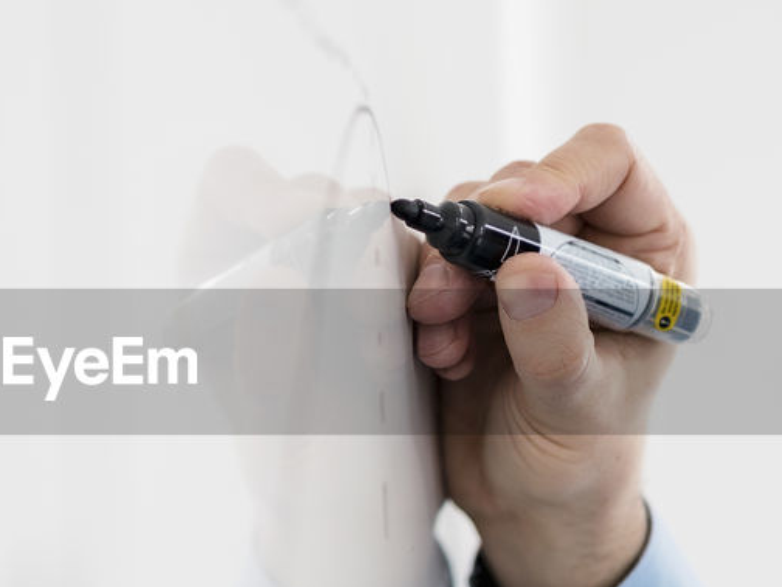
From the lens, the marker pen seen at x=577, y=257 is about 18.7in away.
